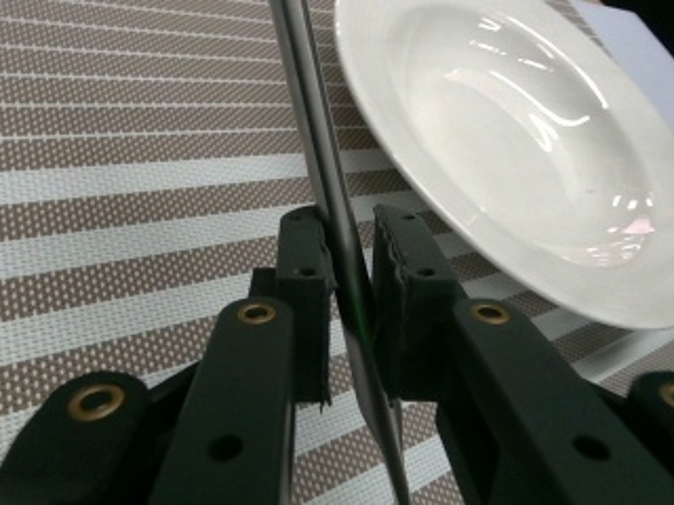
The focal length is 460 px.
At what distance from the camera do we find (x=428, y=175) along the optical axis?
155 mm

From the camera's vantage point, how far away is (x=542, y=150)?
246 mm

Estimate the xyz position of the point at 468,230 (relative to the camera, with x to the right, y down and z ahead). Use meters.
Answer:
(0.041, -0.007, 0.146)

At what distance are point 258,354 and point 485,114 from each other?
213mm

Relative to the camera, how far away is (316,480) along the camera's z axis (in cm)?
12.7

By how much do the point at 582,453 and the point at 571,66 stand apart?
27.0 cm

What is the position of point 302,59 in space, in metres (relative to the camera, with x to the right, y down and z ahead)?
(-0.007, -0.040, 0.094)

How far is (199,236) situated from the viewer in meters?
0.145

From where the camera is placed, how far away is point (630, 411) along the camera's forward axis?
0.204 ft

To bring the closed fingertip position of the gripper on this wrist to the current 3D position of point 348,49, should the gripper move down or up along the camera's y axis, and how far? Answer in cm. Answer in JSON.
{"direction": "up", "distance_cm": 6.9}

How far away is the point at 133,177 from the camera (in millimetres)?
145

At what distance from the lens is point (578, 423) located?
0.054 m

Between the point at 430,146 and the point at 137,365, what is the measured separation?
0.493 ft

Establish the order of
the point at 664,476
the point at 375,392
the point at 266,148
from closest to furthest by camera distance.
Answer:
the point at 664,476 → the point at 375,392 → the point at 266,148

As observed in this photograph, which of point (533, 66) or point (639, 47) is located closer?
point (533, 66)

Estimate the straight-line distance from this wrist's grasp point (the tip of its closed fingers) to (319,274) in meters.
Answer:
0.029

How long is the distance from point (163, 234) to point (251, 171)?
0.042 metres

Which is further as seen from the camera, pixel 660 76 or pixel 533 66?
pixel 660 76

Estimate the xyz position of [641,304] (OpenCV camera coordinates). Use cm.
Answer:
(11.3, 1.9, 17.3)

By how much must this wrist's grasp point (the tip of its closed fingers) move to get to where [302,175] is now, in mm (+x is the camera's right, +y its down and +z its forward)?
(-14, -25, 68)

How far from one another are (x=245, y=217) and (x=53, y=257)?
0.059 m

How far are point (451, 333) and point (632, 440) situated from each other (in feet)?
0.094

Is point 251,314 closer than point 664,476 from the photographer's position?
No

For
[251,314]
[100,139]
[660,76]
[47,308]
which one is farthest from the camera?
[660,76]

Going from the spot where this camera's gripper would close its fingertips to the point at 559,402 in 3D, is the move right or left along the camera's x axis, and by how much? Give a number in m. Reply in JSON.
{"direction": "right", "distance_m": 0.027}

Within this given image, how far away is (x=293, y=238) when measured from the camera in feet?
0.304

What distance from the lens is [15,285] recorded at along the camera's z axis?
0.380 feet
